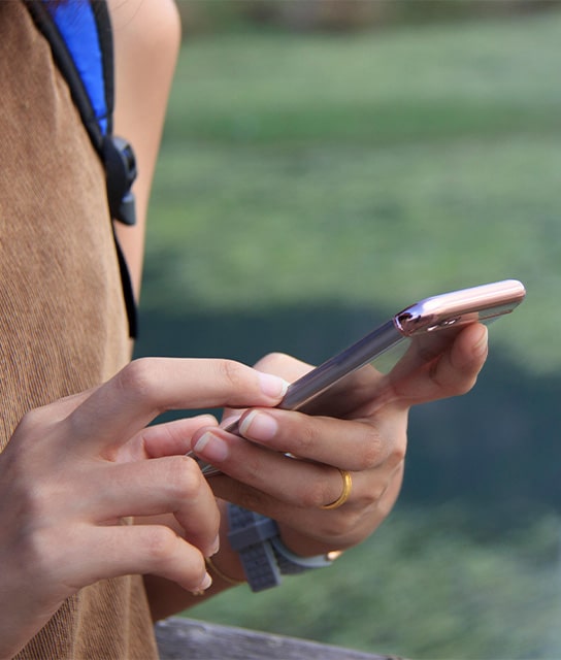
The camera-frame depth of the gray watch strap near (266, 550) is 56.1 centimeters.
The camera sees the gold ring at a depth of 48.3 centimeters.
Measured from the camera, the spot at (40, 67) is 53.4 centimeters away.
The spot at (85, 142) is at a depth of 55.5 centimeters.
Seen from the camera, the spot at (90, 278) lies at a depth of 52.1 centimeters.
